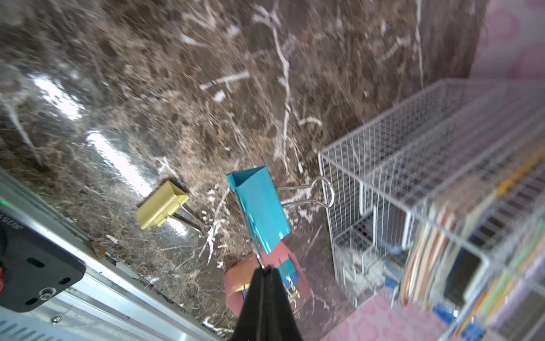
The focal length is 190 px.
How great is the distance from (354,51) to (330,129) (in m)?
0.102

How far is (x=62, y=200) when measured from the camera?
18.8 centimetres

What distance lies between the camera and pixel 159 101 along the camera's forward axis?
0.189 meters

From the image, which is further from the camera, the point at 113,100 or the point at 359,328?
the point at 359,328

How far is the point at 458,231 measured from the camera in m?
0.173

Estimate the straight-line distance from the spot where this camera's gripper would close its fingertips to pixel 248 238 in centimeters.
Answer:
23.1

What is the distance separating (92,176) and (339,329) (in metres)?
0.943

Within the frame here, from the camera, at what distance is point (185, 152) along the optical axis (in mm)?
219

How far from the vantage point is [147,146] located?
20.0cm

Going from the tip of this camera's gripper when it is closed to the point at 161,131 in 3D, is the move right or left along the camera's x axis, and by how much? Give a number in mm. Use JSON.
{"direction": "left", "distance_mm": 111}

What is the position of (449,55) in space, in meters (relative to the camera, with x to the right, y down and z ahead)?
(0.338, -0.198, 0.351)

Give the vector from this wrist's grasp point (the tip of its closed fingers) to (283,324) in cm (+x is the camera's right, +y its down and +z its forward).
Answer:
(0.5, -0.4, -3.4)

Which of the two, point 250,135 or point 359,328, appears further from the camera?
point 359,328

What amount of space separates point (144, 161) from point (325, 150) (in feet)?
0.805

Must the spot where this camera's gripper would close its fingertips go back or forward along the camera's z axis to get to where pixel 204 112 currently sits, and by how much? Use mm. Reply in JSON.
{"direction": "forward", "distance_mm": 116}

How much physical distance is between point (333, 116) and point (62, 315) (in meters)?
0.432

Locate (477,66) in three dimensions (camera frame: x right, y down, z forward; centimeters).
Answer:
(44.2, -20.3, 39.8)

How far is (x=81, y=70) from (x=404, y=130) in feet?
1.539

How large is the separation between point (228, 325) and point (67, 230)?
0.337 m

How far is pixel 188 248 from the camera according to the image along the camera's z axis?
0.274 m

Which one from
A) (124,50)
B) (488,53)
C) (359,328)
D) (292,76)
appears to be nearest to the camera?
(124,50)

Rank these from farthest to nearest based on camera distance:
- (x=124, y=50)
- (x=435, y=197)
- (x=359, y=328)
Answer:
(x=359, y=328)
(x=435, y=197)
(x=124, y=50)

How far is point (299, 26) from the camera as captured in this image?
217 mm

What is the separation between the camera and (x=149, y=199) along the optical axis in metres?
0.216

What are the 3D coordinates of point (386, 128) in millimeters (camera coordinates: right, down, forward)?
(219, -71, 347)

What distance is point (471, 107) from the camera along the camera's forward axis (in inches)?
10.83
